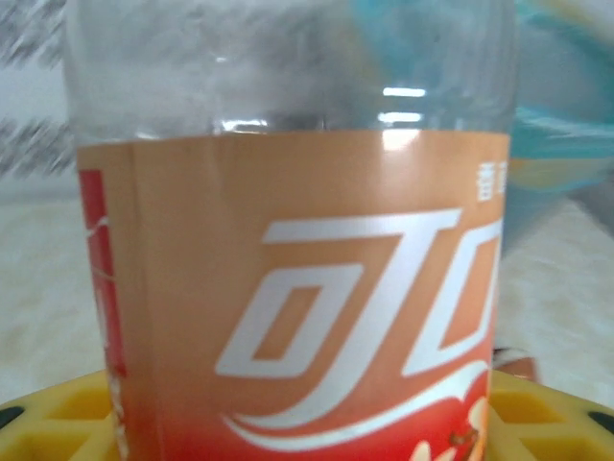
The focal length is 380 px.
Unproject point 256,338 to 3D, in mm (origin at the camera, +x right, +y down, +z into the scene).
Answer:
(-5, 13, 46)

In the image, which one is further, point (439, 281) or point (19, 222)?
point (19, 222)

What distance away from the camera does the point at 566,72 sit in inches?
14.72

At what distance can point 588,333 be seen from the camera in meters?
0.488

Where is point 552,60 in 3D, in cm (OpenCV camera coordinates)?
(25.8, -17.8, 38.3)

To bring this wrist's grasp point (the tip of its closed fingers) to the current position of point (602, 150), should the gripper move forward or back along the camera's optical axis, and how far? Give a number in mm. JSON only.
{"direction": "forward", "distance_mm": 144}

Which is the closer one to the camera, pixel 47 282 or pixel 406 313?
pixel 406 313

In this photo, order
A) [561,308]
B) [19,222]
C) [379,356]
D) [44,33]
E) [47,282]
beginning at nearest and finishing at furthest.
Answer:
[379,356] → [44,33] → [47,282] → [19,222] → [561,308]

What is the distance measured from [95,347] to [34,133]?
24.2 cm

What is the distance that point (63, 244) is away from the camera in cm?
43.0

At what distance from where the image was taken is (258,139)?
0.043m

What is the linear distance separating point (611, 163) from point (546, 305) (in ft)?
1.029

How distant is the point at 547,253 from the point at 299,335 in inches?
25.86

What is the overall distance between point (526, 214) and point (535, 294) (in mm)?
271

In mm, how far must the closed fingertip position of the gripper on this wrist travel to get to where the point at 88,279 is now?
389

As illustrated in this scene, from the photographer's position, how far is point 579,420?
0.061m

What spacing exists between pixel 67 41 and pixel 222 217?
413 mm

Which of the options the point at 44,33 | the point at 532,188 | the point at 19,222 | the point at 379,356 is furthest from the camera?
the point at 19,222

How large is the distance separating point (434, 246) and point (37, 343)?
0.417 m

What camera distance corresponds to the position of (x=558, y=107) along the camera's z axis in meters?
0.376

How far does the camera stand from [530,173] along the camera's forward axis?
244 millimetres

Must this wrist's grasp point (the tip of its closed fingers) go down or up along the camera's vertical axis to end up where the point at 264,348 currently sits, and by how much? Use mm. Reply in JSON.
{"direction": "up", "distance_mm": 20}

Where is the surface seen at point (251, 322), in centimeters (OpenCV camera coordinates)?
(-0.6, 1.1, 4.6)

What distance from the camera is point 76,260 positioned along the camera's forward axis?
41.9 centimetres

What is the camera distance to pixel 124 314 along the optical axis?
5.1 cm

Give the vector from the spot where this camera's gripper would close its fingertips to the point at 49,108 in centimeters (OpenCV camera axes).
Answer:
(-26.6, -16.7, 30.0)

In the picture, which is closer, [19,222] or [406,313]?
[406,313]
